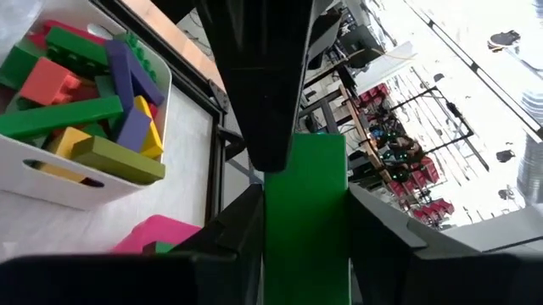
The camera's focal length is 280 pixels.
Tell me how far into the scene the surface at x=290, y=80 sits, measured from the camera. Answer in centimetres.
It's 8.6 centimetres away.
